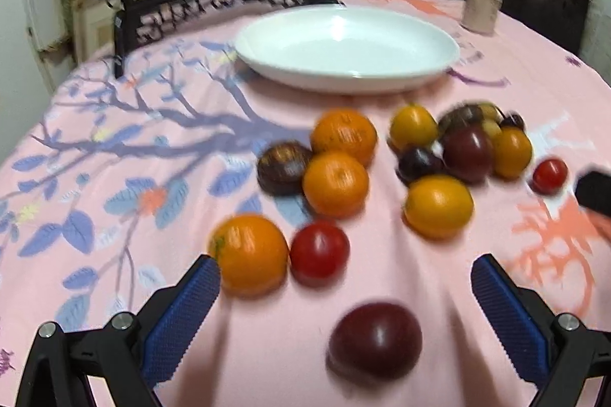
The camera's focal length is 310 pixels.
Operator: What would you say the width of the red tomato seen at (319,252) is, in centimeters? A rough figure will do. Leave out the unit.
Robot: 3
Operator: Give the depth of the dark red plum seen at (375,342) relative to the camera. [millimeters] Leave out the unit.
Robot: 99
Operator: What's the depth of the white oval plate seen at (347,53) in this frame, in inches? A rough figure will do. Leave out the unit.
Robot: 14
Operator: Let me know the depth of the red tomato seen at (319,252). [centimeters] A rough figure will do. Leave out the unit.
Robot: 14
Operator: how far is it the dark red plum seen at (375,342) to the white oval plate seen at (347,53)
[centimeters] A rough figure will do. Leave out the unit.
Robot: 33
